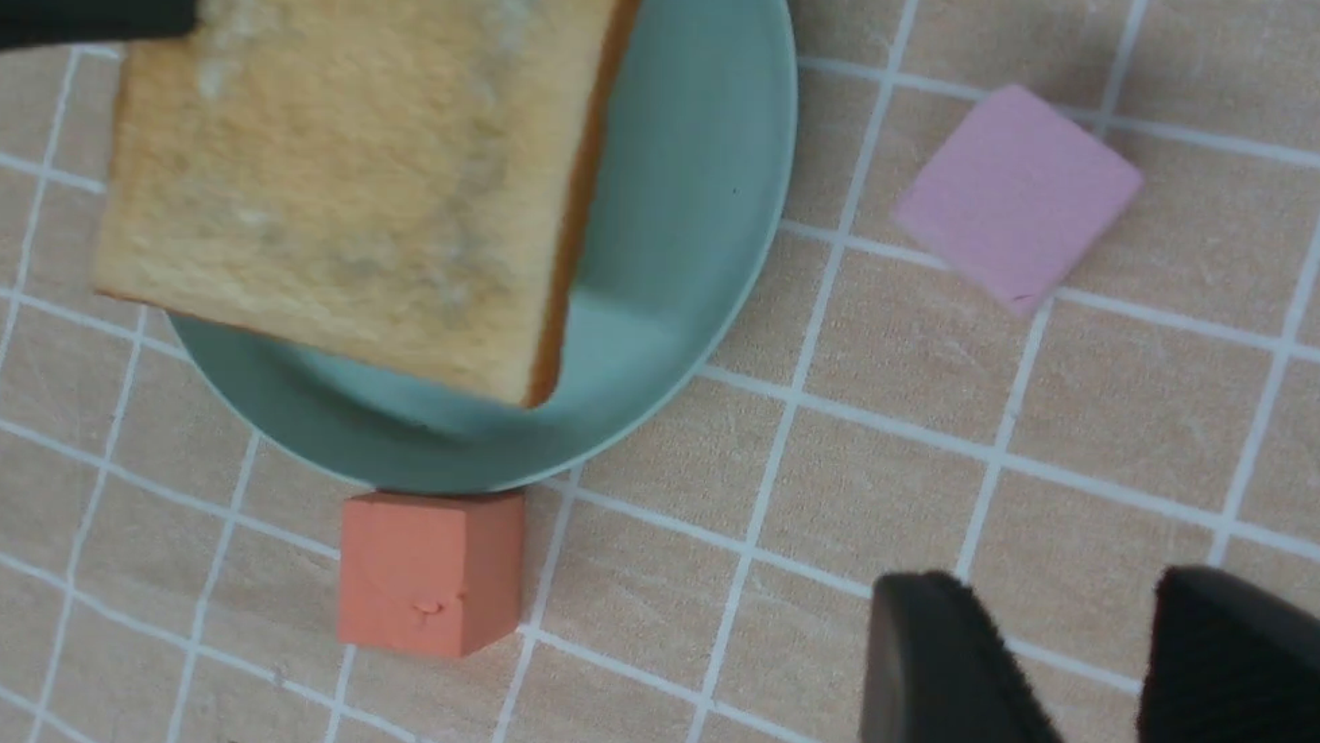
> Edge to edge, how wide is the pink cube? A rough figure will do.
4 cm
> Do you think the light blue plate or the pink cube is closer to the camera?
The pink cube
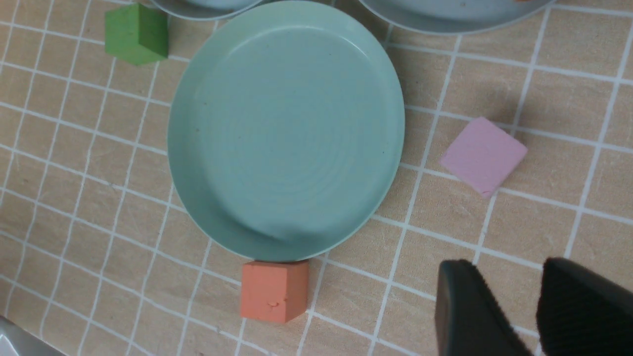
> Edge to edge, how wide is the salmon block at (273, 281)? A rough figure will do.
5 cm
> Do you think the pink cube at (482, 157) or the salmon block at (273, 281) is closer to the camera?
The pink cube
